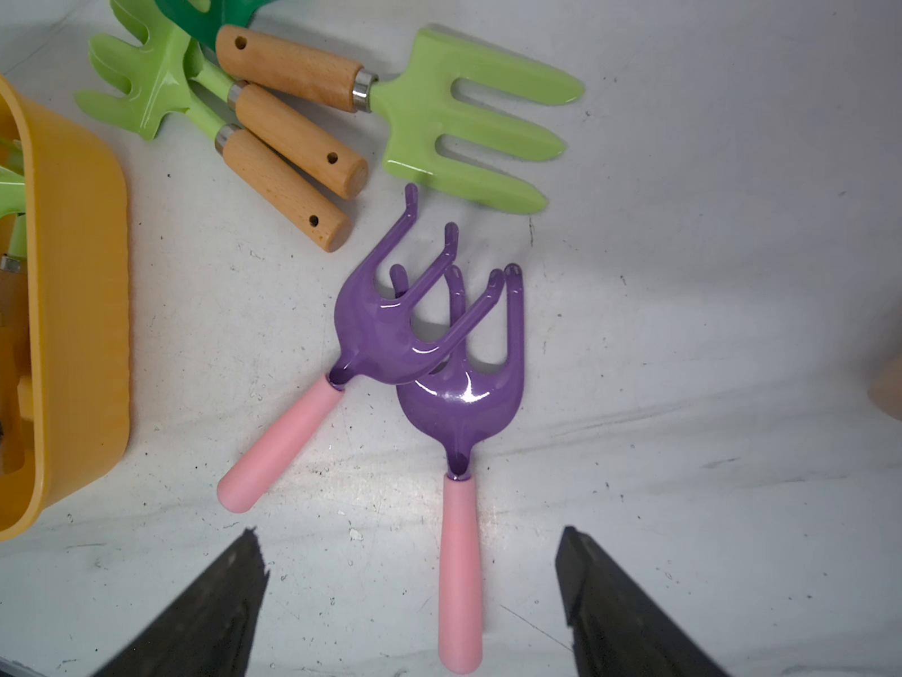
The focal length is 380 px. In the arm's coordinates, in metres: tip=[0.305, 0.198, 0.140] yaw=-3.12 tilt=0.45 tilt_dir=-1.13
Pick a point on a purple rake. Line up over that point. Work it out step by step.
Purple rake: at (460, 399)
Going straight down, the gripper lands at: (457, 426)
Offset right in the picture: about 0.001 m
Offset up in the picture: about 0.013 m
Picture right, in the arm's axes = (cos(yaw), sin(yaw)) = (cos(-3.12), sin(-3.12)) = (-1.000, -0.022)
Picture up, in the arm's axes = (-sin(yaw), cos(yaw)) = (0.022, -1.000)
Move = offset right * picture right + offset up * picture up = 0.001 * (-1.000, -0.022) + 0.013 * (0.022, -1.000) = (-0.001, -0.013) m
Target = tip + move = (0.305, 0.198) + (-0.001, -0.013) = (0.304, 0.185) m
Length of the move = sqrt((-0.001)^2 + (-0.013)^2) = 0.013 m
Lined up before the move (within 0.02 m)? 0.013 < 0.02, so yes
